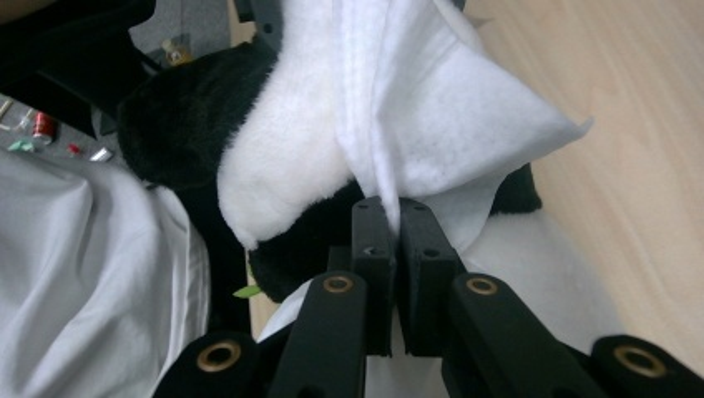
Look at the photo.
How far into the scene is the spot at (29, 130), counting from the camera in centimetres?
129.0 centimeters or so.

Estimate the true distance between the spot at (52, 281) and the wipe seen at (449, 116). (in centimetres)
About 29.9 centimeters, straight-line.

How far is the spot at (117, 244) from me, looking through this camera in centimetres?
The depth is 30.5 centimeters.

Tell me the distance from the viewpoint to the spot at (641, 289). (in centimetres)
Its depth is about 18.4 centimeters.

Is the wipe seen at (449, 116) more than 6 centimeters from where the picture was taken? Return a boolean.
True

